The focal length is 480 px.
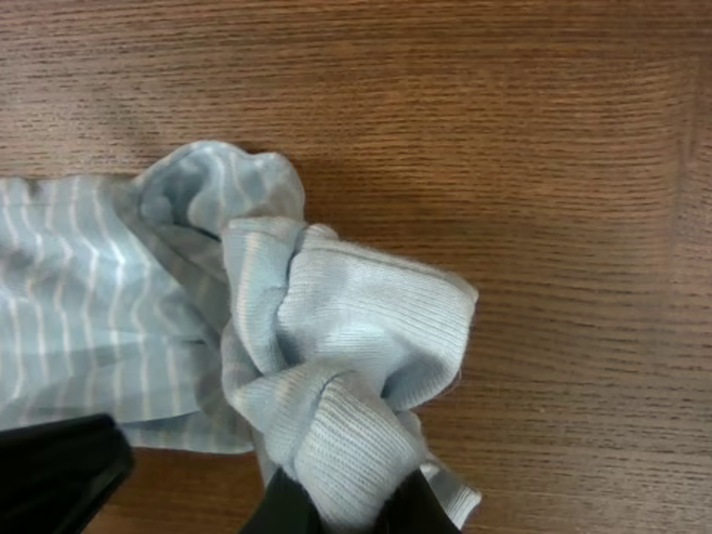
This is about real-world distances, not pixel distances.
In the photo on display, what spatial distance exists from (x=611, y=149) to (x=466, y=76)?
0.051 metres

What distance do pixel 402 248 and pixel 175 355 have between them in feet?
0.283

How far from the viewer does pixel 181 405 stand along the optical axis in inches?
6.53

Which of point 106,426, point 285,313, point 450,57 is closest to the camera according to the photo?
point 285,313

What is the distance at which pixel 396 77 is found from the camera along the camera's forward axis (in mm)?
153

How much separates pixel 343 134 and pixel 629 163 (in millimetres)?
91

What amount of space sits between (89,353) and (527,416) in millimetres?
156

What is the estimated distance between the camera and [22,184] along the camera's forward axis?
6.58 inches

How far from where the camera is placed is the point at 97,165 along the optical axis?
0.553ft

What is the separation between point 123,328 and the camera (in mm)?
167

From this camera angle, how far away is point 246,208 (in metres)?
0.151

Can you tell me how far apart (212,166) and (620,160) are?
0.129m

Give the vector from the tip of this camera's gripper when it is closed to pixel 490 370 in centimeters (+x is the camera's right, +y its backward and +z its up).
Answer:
(4.6, -7.0, -0.1)

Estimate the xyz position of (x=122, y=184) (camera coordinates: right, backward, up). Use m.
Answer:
(-0.078, -0.160, 0.028)

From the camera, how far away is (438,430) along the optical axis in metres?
0.171

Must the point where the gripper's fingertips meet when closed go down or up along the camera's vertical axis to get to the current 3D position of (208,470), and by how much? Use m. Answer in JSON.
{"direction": "down", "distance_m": 0.044}

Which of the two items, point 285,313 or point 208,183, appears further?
point 208,183

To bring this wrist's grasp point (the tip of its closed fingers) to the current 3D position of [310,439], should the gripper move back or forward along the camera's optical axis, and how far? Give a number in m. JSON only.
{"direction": "back", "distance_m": 0.020}

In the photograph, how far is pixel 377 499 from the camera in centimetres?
6.4

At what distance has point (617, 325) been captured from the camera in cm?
15.8

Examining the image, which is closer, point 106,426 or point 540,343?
point 106,426

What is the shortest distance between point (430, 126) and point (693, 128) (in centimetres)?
8.0

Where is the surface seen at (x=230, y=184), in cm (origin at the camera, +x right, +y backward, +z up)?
(-4.0, -15.4, 2.6)

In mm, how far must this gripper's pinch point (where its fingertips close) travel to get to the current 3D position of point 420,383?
17

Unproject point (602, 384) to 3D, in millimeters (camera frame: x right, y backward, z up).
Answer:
(83, -162, -40)

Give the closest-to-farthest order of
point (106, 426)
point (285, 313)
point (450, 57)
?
1. point (285, 313)
2. point (106, 426)
3. point (450, 57)

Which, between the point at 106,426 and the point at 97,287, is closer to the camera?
the point at 106,426
